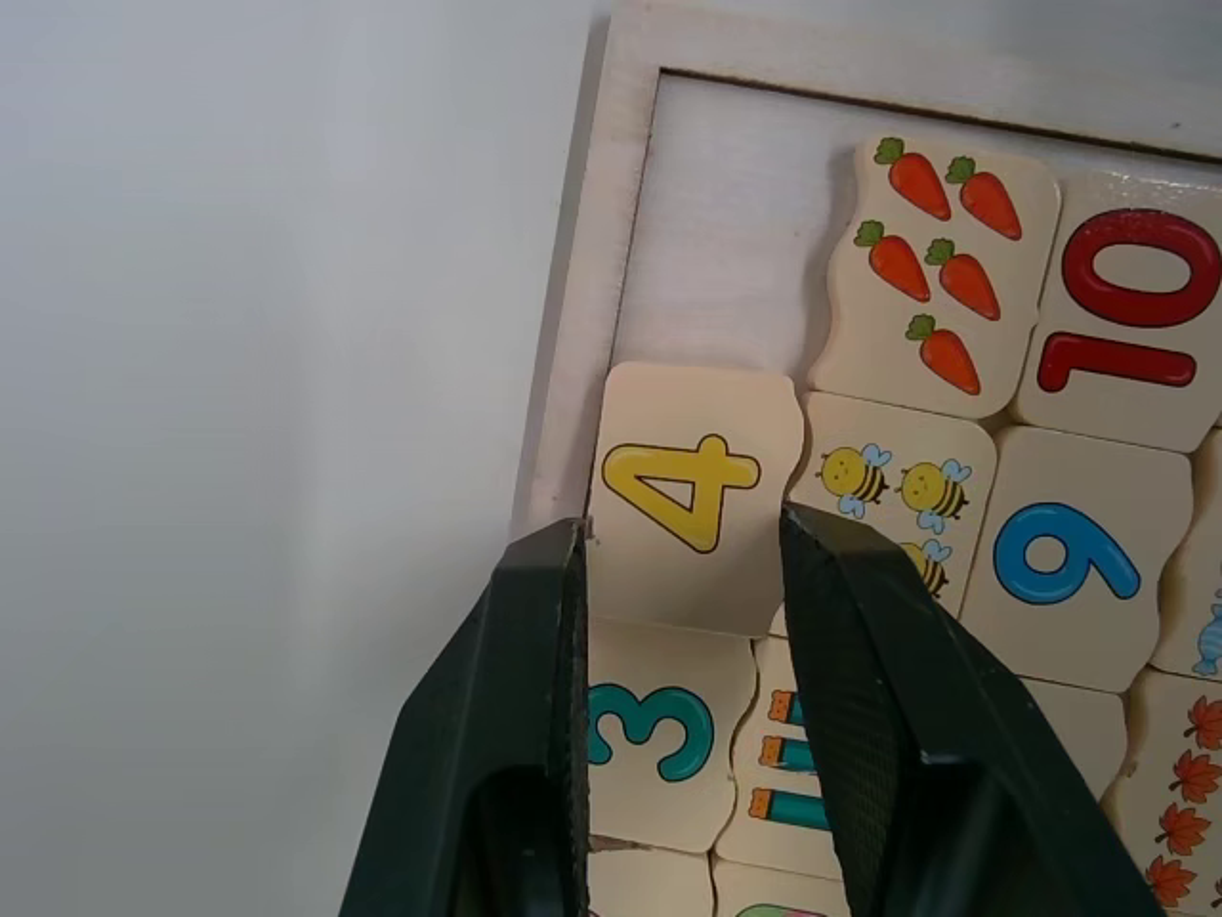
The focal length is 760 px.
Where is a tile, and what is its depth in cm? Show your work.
Pixel: (697, 457)
Opposite edges: (678, 624), (708, 368)
Size in the image = √((708 - 678)² + (624 - 368)²) = 258 px
True size ≈ 3.6 cm
Depth = focal length × true size / size in the image = 760 × 3.6 / 258 = 10.6 cm
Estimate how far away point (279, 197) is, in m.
0.113
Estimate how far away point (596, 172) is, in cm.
10.9
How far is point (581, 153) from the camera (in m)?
0.109
